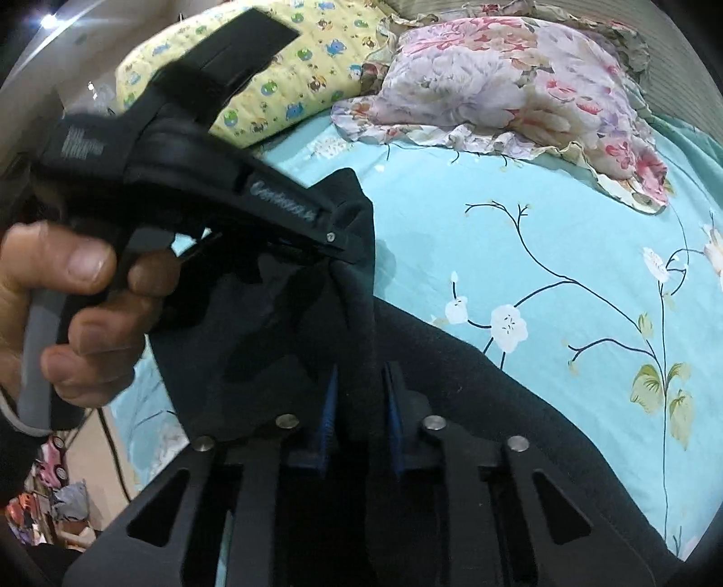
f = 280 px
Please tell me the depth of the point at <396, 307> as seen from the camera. Estimated at 6.7 in.
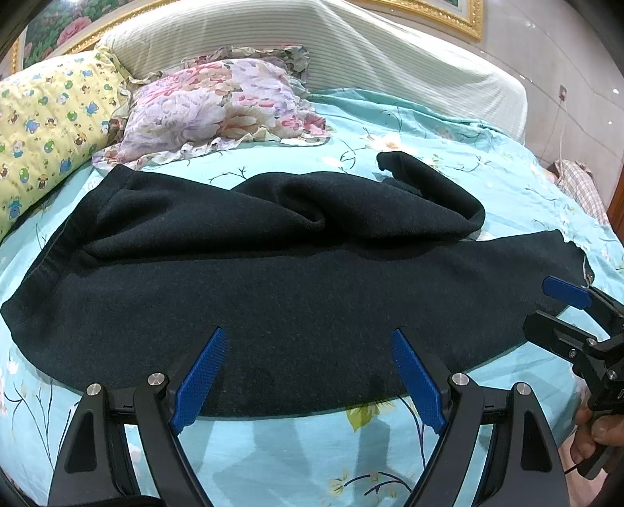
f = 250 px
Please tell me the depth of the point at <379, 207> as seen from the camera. Estimated at 7.8 in.
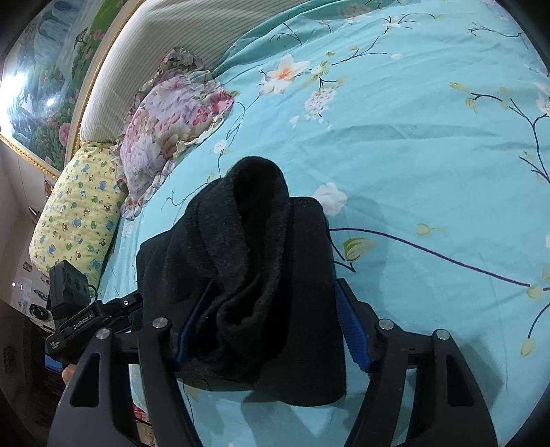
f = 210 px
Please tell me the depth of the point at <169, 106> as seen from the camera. Estimated at 15.4 in.
